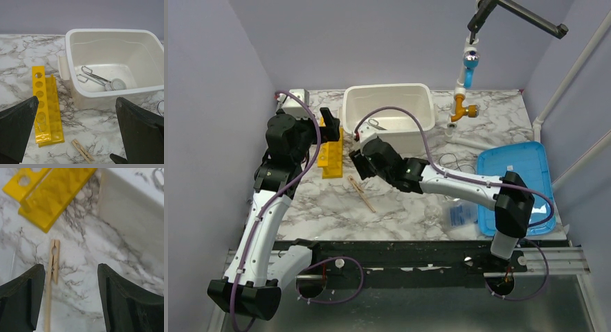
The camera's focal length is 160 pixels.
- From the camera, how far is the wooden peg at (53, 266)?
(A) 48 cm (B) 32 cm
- (B)
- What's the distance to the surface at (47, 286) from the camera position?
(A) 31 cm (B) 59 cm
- (A)
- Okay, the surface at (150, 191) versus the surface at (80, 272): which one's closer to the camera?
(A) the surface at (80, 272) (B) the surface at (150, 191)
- (B)
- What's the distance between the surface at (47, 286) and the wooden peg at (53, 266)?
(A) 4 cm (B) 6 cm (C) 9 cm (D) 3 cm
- (A)
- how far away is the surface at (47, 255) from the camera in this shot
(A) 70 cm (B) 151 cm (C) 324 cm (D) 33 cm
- (D)
